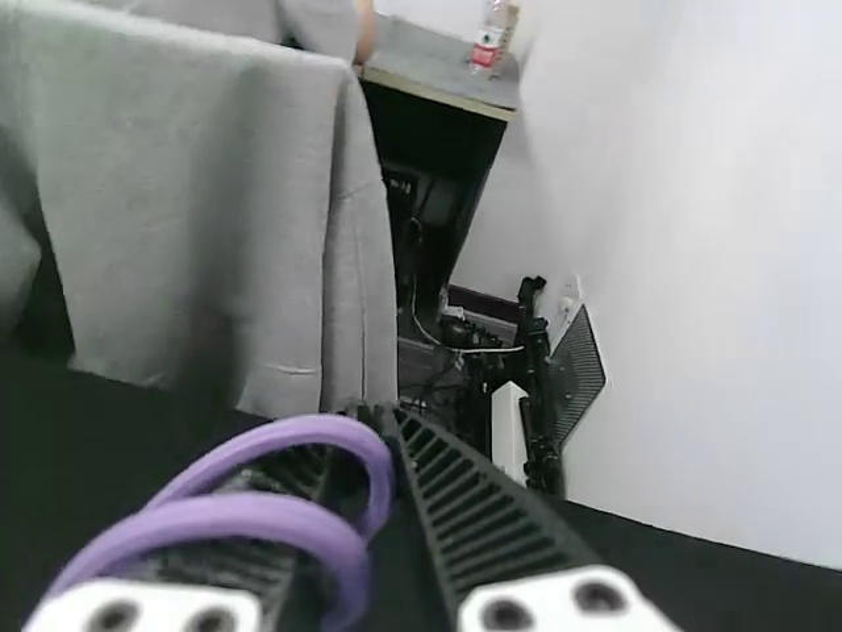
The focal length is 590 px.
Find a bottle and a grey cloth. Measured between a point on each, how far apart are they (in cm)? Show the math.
Bottle: pixel (487, 46), depth ≈ 150.7 cm
Grey cloth: pixel (203, 167), depth ≈ 56.4 cm
Gap across the image ≈ 65.8 cm
Depth gap = 150.7 − 56.4 = 94.3 cm
Total distance = √(gap across the image² + depth gap²) = √(65.8² + 94.3²) = 115.0 cm
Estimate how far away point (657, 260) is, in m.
1.14
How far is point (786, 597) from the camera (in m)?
0.48
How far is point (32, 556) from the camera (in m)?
0.36
